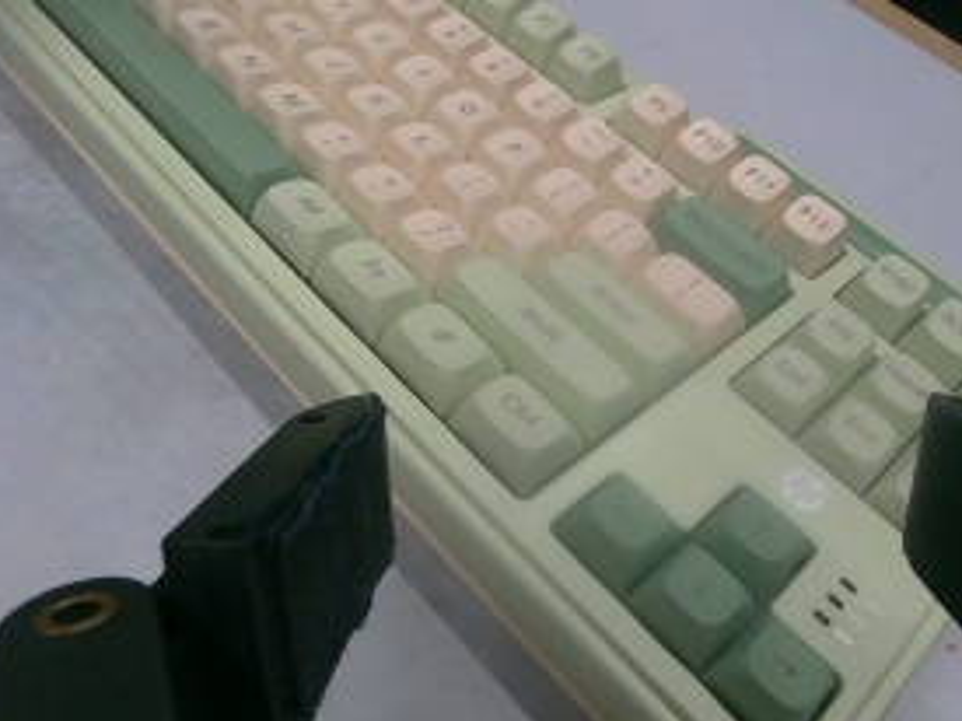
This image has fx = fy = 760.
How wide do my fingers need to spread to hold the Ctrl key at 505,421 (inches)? ~0.9 inches
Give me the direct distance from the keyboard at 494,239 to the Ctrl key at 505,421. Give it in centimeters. ~5.3 centimeters
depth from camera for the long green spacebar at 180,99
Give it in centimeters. ~18.3 centimeters
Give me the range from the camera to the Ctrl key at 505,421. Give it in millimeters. ~148 millimeters
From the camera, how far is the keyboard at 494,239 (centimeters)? ~17.9 centimeters
